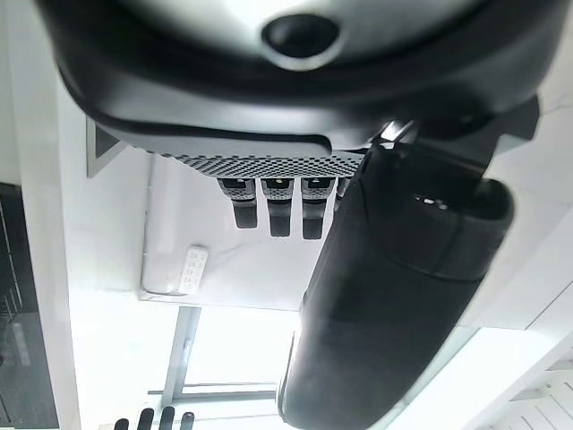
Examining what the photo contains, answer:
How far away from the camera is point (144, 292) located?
1029 mm

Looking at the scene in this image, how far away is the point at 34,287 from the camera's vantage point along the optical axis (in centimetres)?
37.6

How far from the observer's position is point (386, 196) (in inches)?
2.26

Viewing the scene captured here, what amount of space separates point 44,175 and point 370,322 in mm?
373

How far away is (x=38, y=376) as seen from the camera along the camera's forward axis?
46.3cm

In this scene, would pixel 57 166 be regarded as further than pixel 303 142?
Yes

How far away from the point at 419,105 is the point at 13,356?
2.154ft

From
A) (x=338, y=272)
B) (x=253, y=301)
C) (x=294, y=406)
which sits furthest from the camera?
(x=253, y=301)

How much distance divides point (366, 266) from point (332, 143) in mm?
29

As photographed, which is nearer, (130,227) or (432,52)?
(432,52)

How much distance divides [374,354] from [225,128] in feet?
0.214

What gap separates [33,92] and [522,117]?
14.52 inches

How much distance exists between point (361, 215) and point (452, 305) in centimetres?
2.9

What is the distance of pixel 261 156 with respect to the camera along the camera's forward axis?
0.074 m

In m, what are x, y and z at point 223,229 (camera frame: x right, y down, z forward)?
(-0.276, 0.012, 0.984)

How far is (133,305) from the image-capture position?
89.4 centimetres

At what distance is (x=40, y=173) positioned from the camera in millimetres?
285

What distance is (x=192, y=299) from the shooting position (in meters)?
1.114

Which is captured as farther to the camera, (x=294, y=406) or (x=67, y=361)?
(x=67, y=361)

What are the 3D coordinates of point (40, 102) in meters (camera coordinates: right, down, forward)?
(-0.248, -0.119, 0.255)

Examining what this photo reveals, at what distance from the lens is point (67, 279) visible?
0.354m

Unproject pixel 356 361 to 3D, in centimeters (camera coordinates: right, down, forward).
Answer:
(1.5, 3.5, 7.1)

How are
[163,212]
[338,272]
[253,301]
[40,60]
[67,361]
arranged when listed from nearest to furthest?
[338,272] → [40,60] → [67,361] → [163,212] → [253,301]
